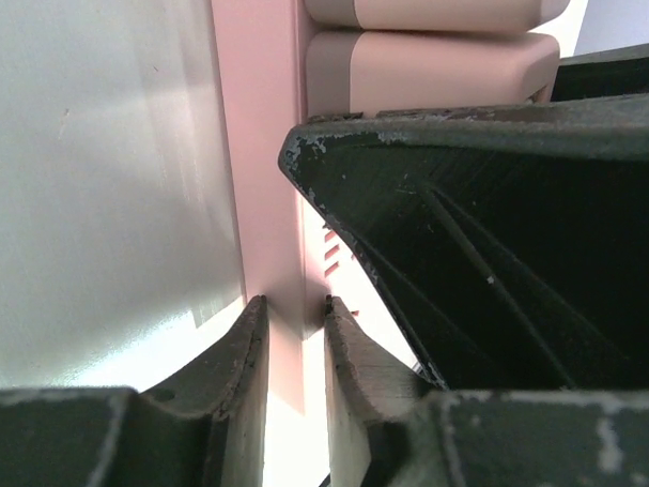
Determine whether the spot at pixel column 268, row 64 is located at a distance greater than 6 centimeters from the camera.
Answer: Yes
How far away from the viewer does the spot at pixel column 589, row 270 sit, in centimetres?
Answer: ~6.9 centimeters
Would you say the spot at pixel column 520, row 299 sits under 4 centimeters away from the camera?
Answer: No
